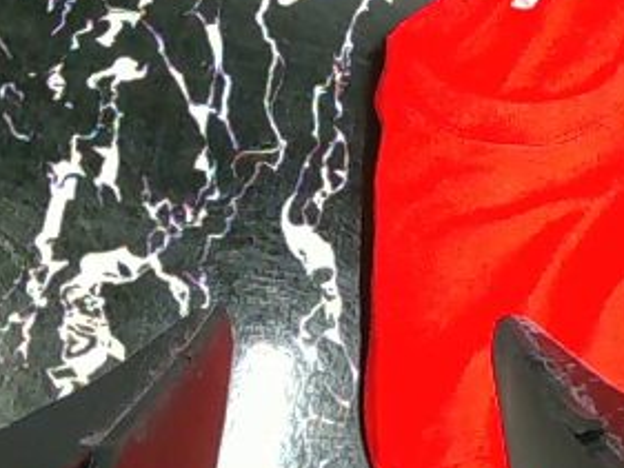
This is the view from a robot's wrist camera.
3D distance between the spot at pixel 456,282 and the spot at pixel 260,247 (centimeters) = 8.6
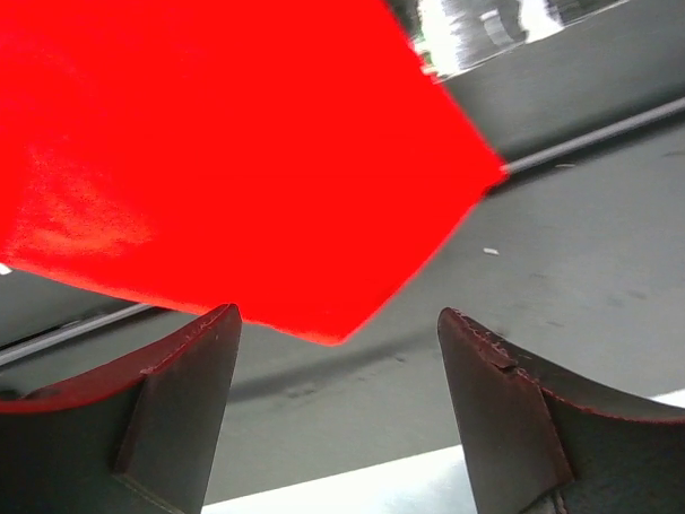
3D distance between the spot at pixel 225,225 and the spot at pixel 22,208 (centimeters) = 8.2
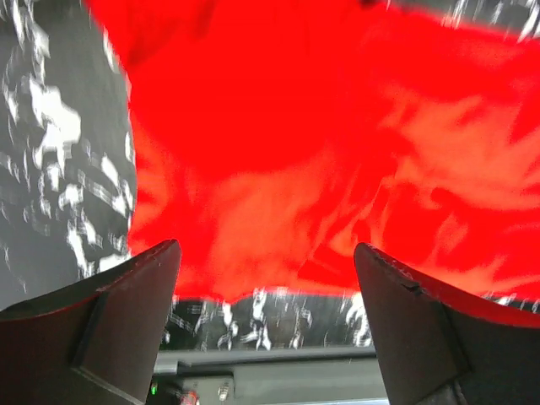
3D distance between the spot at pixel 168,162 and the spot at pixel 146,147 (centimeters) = 1.8
